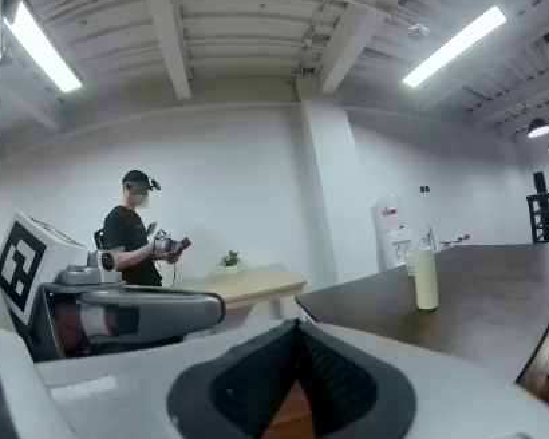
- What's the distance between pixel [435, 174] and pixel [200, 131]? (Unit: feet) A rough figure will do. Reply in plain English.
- Roughly 11 ft.
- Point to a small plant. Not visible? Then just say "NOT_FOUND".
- [230, 260]
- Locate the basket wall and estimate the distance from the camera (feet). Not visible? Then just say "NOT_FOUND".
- NOT_FOUND
